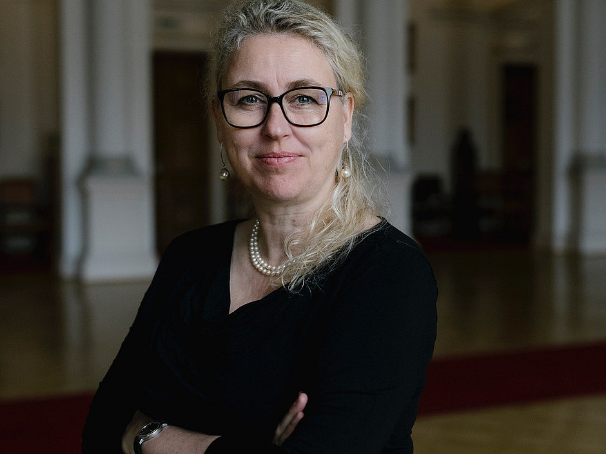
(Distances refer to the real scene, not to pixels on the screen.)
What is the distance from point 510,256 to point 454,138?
14.0ft

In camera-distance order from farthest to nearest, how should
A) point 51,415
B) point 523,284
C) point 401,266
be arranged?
point 523,284, point 51,415, point 401,266

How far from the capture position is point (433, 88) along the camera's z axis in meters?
15.6

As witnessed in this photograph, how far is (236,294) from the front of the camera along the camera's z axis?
5.68ft

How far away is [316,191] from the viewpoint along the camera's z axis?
1.67 meters

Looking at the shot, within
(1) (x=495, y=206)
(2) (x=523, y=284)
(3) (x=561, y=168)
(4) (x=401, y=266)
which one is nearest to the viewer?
(4) (x=401, y=266)

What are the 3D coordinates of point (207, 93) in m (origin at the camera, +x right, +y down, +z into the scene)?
(-0.21, -0.29, 1.82)

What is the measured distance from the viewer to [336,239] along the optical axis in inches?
63.4

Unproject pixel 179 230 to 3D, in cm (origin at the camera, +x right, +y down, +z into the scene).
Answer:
(-206, 5, 1383)

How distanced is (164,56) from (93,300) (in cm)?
637

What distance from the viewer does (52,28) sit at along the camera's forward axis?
13298 mm

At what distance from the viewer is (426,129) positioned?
15.7 meters

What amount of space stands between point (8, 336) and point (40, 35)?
7.90 m

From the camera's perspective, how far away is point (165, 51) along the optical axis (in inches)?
536

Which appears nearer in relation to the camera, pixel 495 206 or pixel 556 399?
pixel 556 399

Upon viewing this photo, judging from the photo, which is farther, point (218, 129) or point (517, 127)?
point (517, 127)

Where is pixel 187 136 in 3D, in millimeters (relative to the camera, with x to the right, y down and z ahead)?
(-1915, -1512, 13832)

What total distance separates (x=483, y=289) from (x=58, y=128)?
25.3ft

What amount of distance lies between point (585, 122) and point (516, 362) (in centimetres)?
761

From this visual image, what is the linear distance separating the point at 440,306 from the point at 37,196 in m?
7.91

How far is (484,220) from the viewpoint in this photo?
52.5ft

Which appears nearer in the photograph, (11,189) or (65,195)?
(65,195)

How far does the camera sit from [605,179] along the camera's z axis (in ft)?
40.7
